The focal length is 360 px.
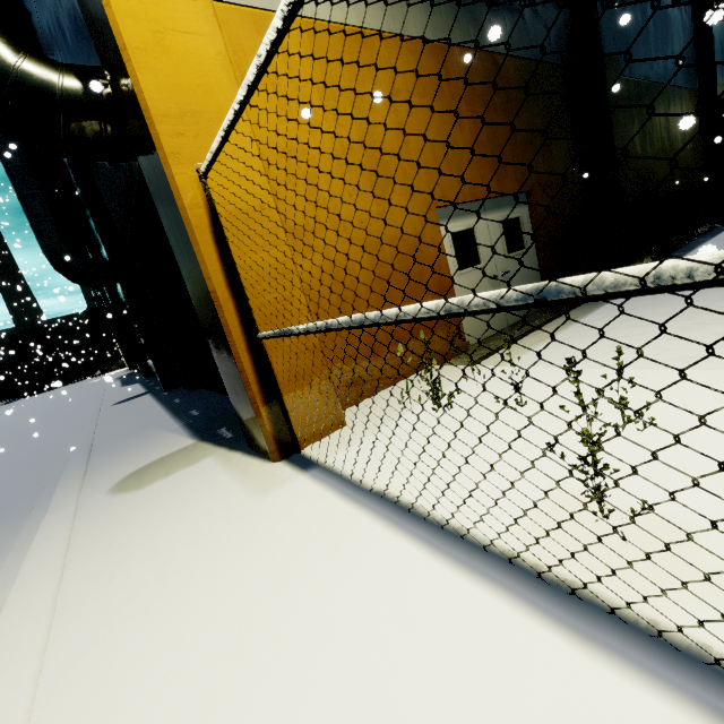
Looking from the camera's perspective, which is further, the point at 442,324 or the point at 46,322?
the point at 46,322

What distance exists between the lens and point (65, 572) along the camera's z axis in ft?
9.96

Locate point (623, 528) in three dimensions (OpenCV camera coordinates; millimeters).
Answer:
(1356, 864, 1875)

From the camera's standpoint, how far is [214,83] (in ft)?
11.6

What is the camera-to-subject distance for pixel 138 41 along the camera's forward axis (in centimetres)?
317

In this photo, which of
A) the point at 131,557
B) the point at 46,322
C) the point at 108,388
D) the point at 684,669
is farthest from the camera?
the point at 46,322

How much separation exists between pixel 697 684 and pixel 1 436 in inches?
873

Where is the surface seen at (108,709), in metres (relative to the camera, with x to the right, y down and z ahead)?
(-1.22, 1.67, 1.74)

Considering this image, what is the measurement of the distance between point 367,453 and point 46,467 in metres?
8.32

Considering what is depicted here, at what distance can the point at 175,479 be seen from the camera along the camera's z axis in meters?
4.32

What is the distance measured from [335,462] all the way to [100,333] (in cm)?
8008

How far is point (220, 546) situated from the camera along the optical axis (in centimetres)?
274

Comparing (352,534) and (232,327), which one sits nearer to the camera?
(352,534)

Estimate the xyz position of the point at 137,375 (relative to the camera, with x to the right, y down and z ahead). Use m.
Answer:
(-15.24, 0.88, 24.56)

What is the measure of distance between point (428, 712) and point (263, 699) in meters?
0.73

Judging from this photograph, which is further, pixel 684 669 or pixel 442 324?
pixel 442 324

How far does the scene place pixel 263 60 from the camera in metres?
2.08

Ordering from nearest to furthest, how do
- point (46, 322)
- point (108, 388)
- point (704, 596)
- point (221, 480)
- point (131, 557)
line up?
point (704, 596) → point (131, 557) → point (221, 480) → point (108, 388) → point (46, 322)

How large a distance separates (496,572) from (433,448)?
1.46 metres

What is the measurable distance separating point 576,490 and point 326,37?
19.5 feet

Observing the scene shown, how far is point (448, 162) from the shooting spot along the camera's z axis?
241 inches

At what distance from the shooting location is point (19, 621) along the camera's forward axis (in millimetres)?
2512

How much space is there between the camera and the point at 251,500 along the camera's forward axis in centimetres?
329
